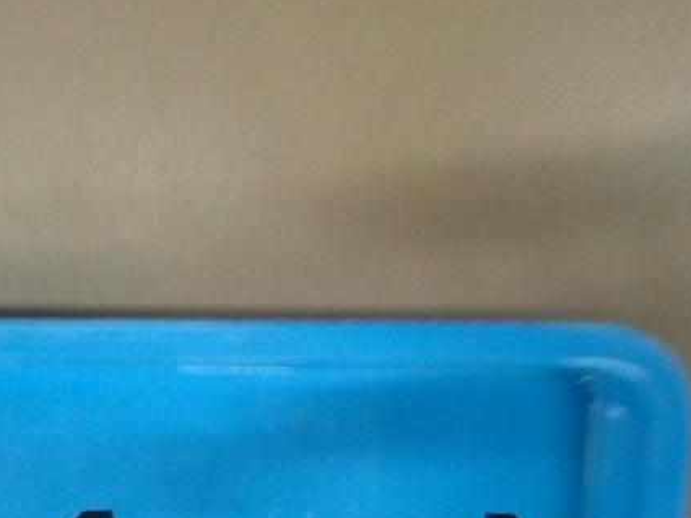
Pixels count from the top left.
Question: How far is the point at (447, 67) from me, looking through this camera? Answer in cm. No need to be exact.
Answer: 23

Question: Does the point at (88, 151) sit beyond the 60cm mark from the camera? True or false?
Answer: false

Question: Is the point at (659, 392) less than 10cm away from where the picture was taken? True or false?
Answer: false

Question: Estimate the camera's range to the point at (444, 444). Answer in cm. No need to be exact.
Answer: 24

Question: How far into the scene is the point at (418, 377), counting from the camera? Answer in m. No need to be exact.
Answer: 0.24

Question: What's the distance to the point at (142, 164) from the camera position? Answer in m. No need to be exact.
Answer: 0.24

